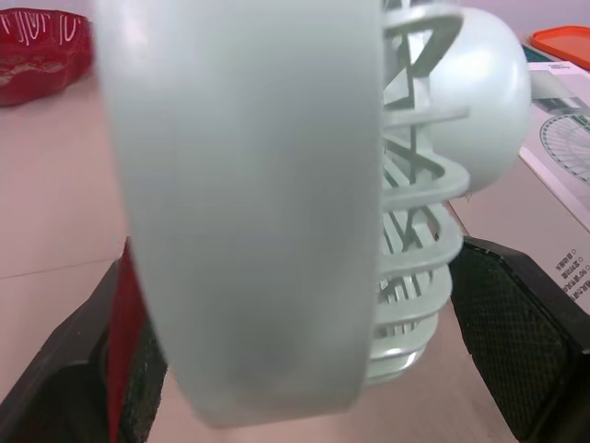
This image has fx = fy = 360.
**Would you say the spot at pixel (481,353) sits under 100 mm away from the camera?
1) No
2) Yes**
2

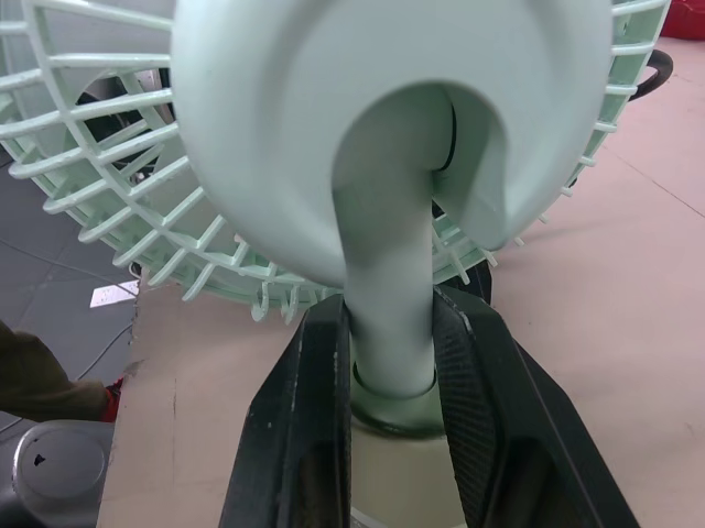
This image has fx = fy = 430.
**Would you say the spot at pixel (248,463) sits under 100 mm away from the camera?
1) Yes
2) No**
1

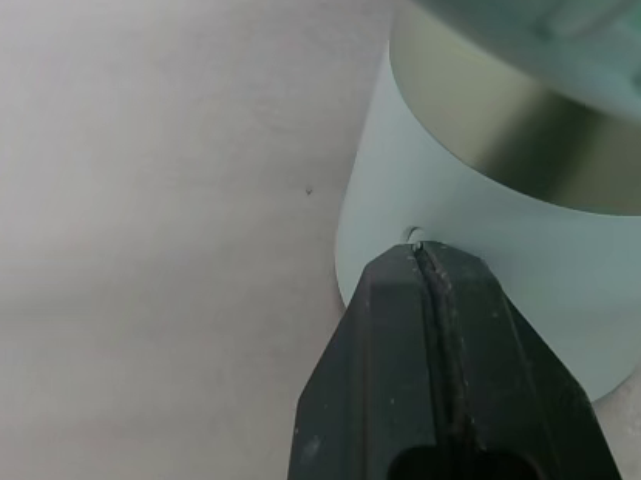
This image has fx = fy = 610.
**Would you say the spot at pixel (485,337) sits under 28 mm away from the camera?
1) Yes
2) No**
2

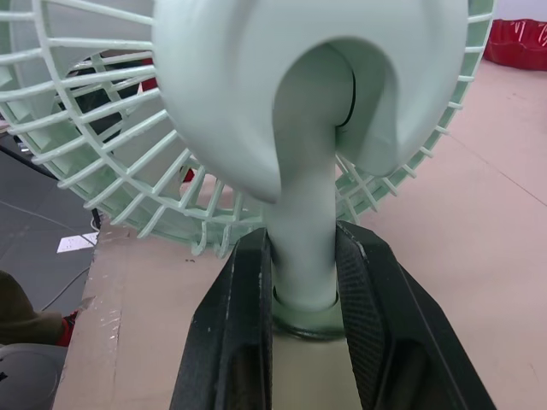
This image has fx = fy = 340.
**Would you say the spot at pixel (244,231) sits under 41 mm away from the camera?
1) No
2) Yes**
1

